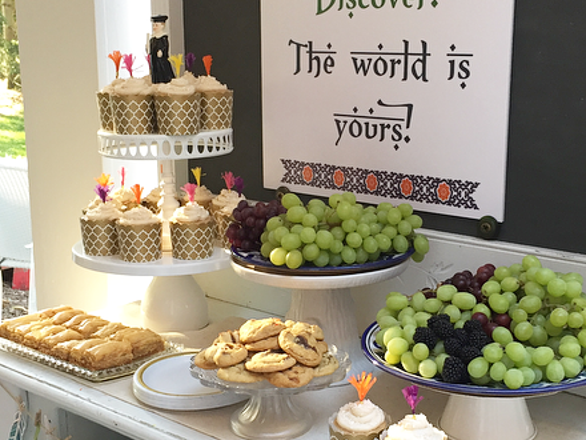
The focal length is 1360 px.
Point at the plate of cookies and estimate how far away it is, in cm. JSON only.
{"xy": [271, 358], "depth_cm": 158.0}
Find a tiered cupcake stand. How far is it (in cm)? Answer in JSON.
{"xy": [165, 274], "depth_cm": 189.5}
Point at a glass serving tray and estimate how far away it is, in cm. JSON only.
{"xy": [68, 366], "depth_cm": 183.2}
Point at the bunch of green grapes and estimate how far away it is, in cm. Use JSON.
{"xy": [498, 330], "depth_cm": 153.5}
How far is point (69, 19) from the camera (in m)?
2.338
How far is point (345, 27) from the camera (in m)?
1.917
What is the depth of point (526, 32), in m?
1.728
